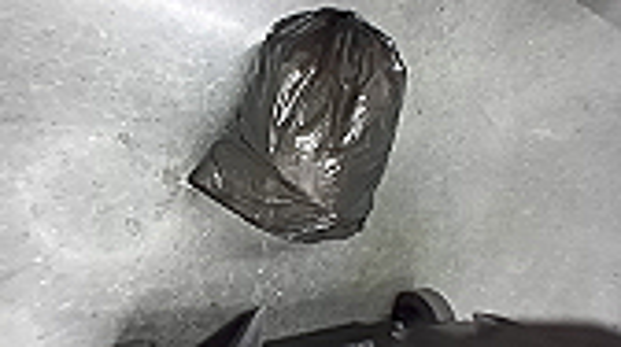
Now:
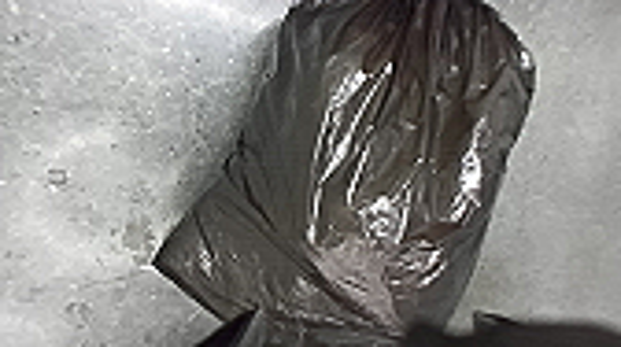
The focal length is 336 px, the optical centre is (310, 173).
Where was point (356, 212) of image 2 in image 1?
[293, 140]
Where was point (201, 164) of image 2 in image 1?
[211, 132]
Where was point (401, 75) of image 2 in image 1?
[321, 74]
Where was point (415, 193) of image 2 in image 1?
[324, 133]
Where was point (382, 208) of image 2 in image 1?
[307, 139]
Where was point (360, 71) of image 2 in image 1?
[298, 72]
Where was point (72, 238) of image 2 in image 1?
[131, 175]
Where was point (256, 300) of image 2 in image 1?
[246, 195]
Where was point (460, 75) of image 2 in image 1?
[355, 75]
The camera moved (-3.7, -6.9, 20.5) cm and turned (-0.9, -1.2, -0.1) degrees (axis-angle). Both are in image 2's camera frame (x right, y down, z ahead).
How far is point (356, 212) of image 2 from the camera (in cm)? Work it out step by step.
Match in image 1: (293, 140)
Lens distortion: small
With the camera's turn undone = (293, 140) rotated by (0.9, 1.2, 0.1) degrees = (300, 135)
Parallax in y = 135 - 212 = -77 px
Pixels from centre = 135 - 173 = -38 px
Depth = (focal length * move down - pixels from centre * move ahead) / parallax = (336 * (-6.9) - (-38) * 20.5) / (-77) = (-2318.4 - (-779)) / (-77) = -1539.4 / (-77) = 20.0 cm
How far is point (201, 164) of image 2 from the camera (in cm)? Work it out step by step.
Match in image 1: (211, 132)
Lens distortion: small
With the camera's turn undone = (211, 132) rotated by (0.9, 1.2, 0.1) degrees = (218, 127)
Parallax in y = 127 - 164 = -37 px
Pixels from centre = 127 - 173 = -46 px
Depth = (focal length * move down - pixels from centre * move ahead) / parallax = (336 * (-6.9) - (-46) * 20.5) / (-37) = (-2318.4 - (-943)) / (-37) = -1375.4 / (-37) = 37.2 cm
